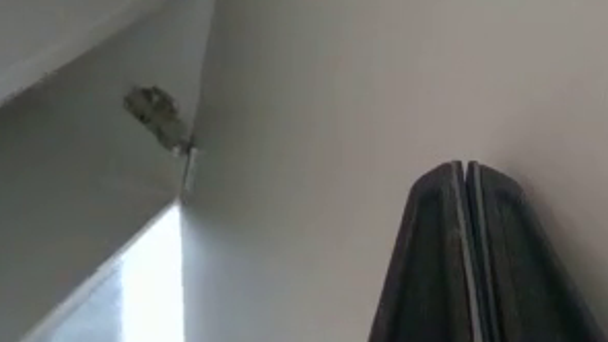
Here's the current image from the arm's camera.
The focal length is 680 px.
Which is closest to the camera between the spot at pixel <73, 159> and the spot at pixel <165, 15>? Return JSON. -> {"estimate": "spot at pixel <165, 15>"}
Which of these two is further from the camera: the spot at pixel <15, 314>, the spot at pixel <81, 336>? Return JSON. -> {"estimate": "spot at pixel <81, 336>"}
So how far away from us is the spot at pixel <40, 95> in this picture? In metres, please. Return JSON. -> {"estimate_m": 0.674}
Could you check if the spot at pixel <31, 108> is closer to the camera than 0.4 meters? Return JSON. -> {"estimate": false}
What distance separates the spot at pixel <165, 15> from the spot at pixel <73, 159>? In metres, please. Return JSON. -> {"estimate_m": 0.199}
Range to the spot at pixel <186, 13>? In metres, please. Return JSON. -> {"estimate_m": 0.523}
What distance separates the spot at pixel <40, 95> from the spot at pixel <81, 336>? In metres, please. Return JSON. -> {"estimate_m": 0.233}
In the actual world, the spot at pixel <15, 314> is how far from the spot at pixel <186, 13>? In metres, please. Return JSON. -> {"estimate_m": 0.272}
